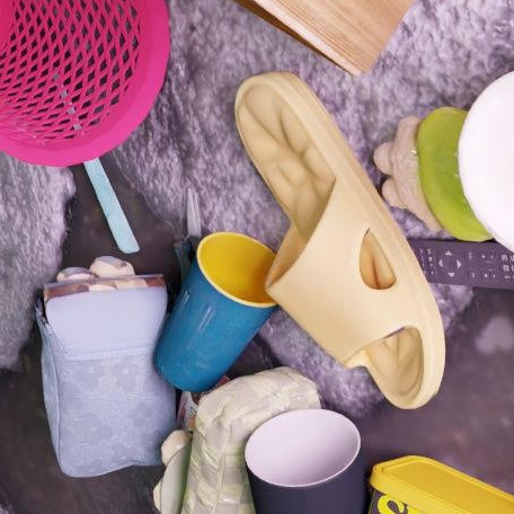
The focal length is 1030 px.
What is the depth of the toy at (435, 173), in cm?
66.7
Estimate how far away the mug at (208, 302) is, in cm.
82.6
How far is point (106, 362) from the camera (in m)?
0.860
